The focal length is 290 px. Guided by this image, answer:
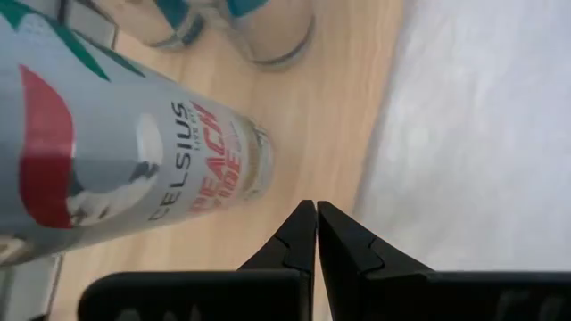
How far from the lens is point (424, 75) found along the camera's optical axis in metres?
0.212

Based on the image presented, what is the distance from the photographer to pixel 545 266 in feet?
0.598

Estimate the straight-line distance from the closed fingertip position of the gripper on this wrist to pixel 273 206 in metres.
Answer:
0.075

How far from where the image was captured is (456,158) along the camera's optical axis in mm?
202

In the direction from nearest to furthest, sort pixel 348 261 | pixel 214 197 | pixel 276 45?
pixel 348 261 → pixel 214 197 → pixel 276 45

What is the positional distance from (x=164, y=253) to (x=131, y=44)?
0.157m

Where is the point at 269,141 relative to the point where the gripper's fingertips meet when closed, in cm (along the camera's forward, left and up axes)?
(7.1, 2.2, 3.3)

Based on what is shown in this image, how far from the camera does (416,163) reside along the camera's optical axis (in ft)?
0.684

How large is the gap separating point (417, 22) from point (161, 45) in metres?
0.186

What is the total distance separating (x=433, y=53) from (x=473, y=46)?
0.027 metres

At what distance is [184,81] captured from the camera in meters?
0.203

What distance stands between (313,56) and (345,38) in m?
0.022

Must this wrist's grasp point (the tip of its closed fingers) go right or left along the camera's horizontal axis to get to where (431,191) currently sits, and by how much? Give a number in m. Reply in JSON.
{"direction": "right", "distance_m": 0.092}

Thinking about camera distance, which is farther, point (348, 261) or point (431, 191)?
point (431, 191)

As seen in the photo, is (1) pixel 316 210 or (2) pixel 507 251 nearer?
(1) pixel 316 210

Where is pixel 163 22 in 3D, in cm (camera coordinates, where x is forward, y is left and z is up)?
(17.2, 7.5, 8.5)

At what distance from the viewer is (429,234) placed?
202mm

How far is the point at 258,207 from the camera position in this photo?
0.604 ft

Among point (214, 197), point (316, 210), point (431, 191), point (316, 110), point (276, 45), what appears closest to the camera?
point (316, 210)

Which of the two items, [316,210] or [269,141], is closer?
[316,210]

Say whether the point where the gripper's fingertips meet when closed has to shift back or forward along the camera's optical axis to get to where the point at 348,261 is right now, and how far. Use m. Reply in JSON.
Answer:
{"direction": "back", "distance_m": 0.044}

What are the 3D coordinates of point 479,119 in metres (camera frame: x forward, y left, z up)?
(0.200, -0.134, 0.031)

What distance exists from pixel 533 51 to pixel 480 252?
0.465 ft

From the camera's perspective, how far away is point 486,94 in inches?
7.87

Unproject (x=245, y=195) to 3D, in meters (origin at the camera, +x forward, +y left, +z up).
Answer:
(0.160, 0.023, -0.018)

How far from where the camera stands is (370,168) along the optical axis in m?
0.172

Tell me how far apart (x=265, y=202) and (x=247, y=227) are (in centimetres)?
2.0
